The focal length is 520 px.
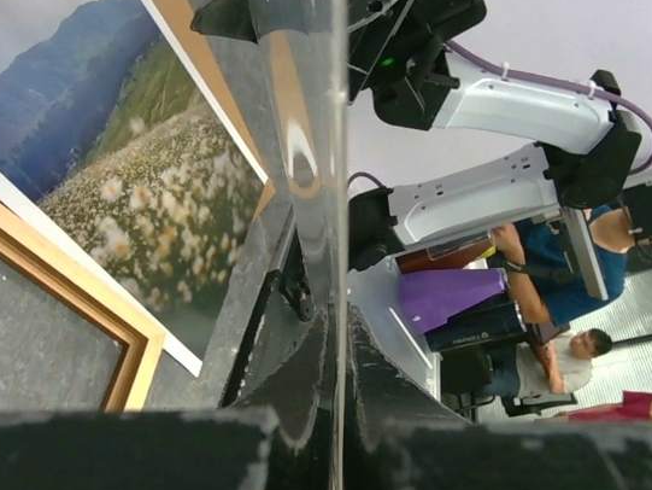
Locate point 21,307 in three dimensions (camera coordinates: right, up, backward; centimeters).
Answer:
(-20.2, -4.1, -35.2)

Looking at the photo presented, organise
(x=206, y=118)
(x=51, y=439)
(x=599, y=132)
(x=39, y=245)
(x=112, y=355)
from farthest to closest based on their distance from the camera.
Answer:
(x=206, y=118)
(x=599, y=132)
(x=112, y=355)
(x=39, y=245)
(x=51, y=439)

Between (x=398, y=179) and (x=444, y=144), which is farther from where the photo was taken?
(x=398, y=179)

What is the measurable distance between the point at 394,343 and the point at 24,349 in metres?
0.691

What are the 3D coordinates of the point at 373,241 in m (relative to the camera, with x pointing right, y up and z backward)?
(0.060, 0.004, -0.659)

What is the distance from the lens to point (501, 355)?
11.619 feet

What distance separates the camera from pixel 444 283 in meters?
1.047

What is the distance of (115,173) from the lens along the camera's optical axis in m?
0.445

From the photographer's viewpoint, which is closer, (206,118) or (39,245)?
(39,245)

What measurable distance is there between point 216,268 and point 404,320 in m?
0.572

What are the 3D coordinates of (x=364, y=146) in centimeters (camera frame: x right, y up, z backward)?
(7.3, 18.3, -97.2)

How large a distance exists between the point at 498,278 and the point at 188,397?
2.351 feet

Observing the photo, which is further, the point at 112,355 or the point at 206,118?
the point at 206,118

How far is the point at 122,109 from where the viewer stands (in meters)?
0.472

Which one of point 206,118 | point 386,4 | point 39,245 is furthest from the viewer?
point 206,118

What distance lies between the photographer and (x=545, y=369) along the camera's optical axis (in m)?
3.456

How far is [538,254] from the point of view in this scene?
1664mm

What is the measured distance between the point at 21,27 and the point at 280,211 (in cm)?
37.2

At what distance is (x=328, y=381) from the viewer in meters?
0.090

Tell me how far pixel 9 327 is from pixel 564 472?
38.2 centimetres

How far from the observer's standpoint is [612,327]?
4070 millimetres

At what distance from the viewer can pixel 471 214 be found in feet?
2.073

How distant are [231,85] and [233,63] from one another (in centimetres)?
3.9
